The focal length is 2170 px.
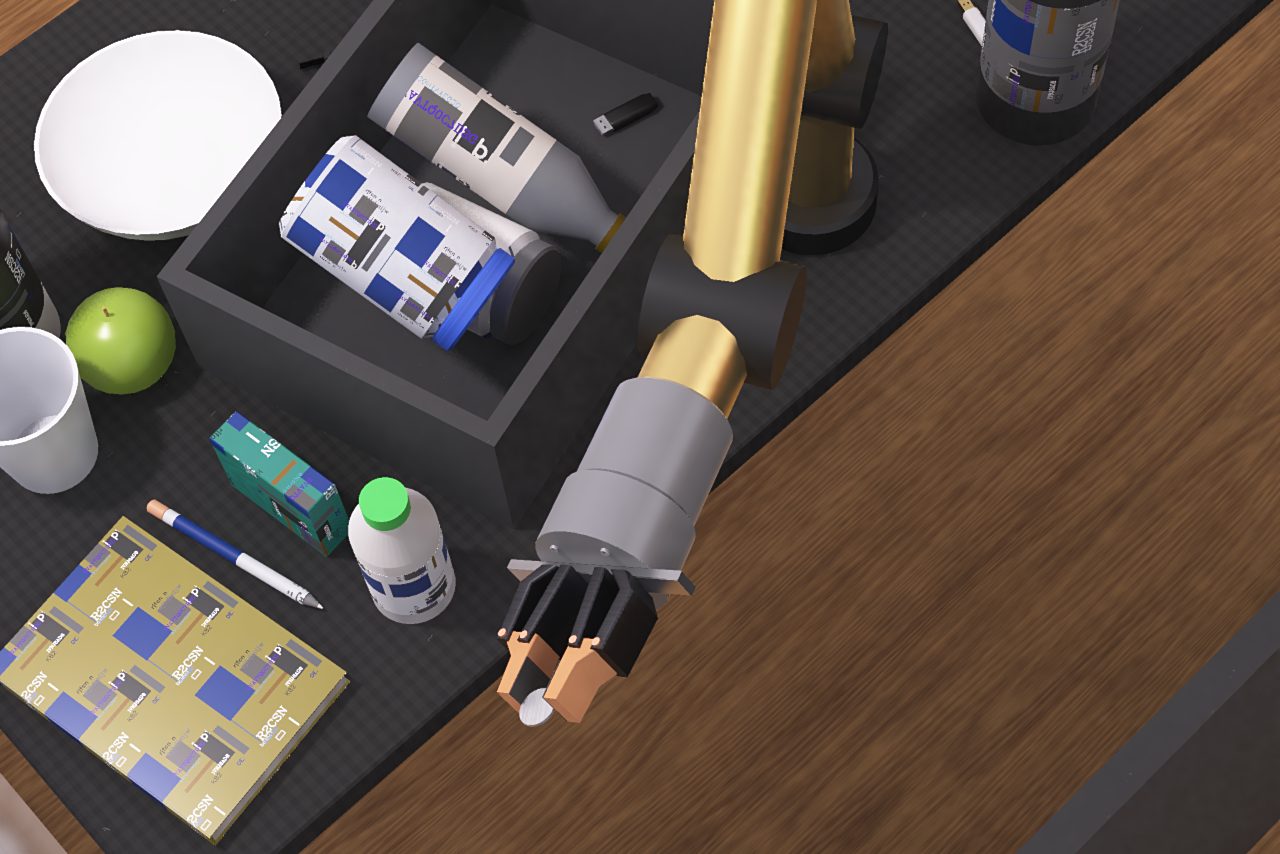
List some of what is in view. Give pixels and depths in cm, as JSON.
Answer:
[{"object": "cup", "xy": [34, 404], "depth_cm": 148.6}, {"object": "bowl", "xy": [153, 132], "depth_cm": 160.8}]

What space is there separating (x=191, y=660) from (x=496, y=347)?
0.301 metres

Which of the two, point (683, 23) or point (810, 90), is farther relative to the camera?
point (683, 23)

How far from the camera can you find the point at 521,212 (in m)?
1.471

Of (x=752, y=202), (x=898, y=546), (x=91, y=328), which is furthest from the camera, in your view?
(x=898, y=546)

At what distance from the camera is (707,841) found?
6.779ft

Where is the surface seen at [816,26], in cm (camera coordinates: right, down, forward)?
(10.3, -23.4, 126.9)

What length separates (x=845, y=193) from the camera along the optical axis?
4.974 feet

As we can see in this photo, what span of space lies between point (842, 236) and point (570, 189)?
7.77 inches

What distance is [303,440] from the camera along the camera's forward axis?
4.874 feet

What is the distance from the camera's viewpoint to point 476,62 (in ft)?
5.334

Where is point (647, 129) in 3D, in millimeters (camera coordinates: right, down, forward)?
(5, -218, 1589)

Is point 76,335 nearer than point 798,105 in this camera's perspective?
No

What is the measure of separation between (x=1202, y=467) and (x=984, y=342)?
0.857 feet

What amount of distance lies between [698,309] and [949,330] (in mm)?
1179

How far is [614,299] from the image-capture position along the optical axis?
142.3 cm

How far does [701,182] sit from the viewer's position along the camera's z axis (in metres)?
1.174

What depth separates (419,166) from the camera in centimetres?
158.4
